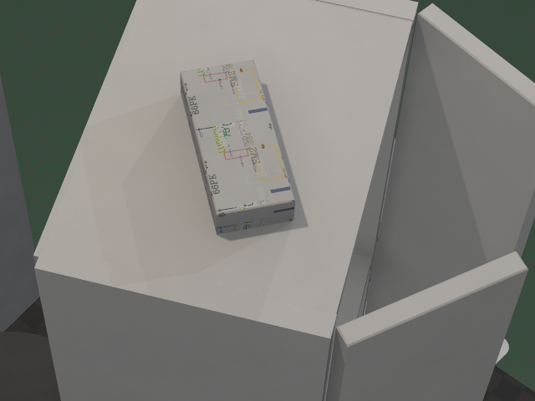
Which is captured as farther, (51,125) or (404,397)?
(51,125)

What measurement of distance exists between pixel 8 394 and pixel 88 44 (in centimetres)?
136.7

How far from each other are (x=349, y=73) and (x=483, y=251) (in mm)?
215

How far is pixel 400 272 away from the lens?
3.901 feet

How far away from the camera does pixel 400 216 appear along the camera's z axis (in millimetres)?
1133

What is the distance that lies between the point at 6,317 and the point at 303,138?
56.21 inches

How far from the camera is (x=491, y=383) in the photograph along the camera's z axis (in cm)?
148.6

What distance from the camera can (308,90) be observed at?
0.91 metres

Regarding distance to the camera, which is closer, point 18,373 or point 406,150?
point 406,150

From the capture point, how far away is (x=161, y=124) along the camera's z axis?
0.90m

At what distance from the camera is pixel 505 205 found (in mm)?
1008

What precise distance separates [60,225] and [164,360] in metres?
0.11

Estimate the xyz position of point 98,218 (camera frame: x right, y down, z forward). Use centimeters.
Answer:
(-10.0, 1.1, 85.7)

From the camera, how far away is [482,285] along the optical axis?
839 mm

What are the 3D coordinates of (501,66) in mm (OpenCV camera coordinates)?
(150, -86, 930)

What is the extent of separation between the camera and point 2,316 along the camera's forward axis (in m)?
2.23

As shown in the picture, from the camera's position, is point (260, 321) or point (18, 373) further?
point (18, 373)
